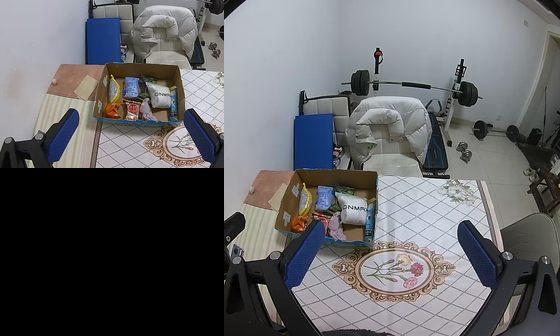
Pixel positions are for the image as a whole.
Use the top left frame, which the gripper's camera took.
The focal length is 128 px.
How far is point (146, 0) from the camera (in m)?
1.71
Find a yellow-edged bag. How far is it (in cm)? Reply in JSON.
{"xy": [113, 90], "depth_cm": 57.1}
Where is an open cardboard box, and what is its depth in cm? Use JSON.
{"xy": [179, 89], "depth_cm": 52.0}
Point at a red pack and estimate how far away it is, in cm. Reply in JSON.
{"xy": [132, 112], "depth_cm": 50.7}
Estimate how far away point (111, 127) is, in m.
0.51
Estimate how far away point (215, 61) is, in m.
1.63
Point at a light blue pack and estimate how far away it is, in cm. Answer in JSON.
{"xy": [131, 90], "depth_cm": 56.9}
